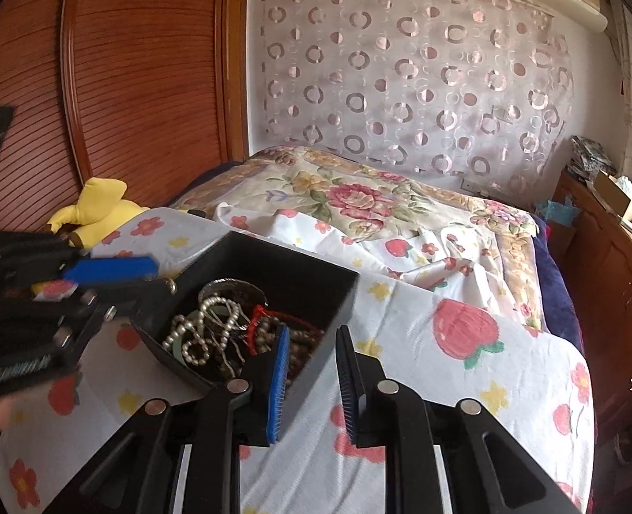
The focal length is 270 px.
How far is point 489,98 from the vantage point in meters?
1.275

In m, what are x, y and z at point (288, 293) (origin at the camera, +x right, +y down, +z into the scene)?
(-0.024, 0.032, 0.236)

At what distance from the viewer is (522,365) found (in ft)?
0.630

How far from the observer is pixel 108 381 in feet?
0.550

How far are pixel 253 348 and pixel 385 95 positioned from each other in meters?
1.878

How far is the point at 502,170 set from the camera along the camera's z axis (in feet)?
4.892

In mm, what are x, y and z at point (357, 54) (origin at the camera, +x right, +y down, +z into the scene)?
(285, -1372, 1451)

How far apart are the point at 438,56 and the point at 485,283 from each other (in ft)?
5.226

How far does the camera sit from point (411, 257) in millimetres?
728

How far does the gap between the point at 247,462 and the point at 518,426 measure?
8.53 inches

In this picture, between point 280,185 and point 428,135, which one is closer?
point 280,185

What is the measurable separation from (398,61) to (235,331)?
1898mm

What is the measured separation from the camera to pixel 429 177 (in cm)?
179.4

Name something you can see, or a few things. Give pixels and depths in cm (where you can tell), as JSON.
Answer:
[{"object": "red cord", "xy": [252, 331]}, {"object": "open black box", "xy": [287, 270], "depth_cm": 22.8}, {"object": "wooden wardrobe", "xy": [137, 80], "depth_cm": 62.0}, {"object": "yellow plush toy", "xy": [98, 208], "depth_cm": 50.1}, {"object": "white pearl strand", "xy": [199, 332]}]

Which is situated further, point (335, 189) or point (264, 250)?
point (335, 189)

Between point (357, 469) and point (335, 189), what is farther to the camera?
point (335, 189)

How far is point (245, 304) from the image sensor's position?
22.0 centimetres

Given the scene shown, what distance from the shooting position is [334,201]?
38.23 inches
